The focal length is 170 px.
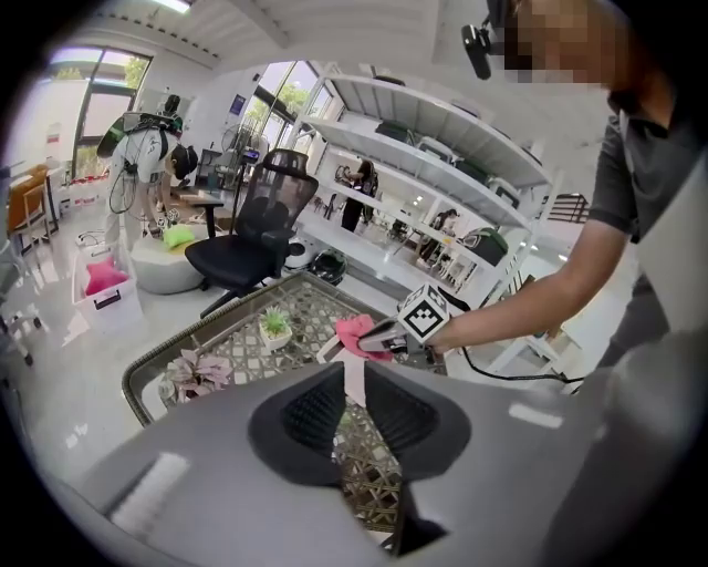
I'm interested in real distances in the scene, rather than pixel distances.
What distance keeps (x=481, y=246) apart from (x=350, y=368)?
1.220m

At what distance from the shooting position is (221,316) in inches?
12.57

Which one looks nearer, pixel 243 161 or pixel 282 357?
pixel 282 357

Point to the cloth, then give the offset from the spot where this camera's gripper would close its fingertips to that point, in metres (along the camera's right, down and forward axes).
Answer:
(355, 330), offset (-0.010, 0.060, 0.270)

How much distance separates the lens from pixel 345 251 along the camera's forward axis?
1219 millimetres

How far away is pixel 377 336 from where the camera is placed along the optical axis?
333 mm

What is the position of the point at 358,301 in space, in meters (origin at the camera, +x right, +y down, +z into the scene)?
(0.009, 0.075, 0.626)

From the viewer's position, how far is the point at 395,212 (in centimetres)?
106.3

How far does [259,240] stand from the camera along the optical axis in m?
1.067

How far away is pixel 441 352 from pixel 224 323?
18.55 inches

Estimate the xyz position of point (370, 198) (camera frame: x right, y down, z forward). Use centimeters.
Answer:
(9.2, -57.3, 107.1)

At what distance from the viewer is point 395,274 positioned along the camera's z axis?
1274 mm

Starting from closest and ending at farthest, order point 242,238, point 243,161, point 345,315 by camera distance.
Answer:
point 345,315 < point 242,238 < point 243,161

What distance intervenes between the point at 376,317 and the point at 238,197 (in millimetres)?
2059

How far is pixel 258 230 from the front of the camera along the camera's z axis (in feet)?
3.443

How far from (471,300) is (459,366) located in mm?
779

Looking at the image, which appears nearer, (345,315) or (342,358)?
(342,358)

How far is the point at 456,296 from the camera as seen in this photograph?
157.5 cm
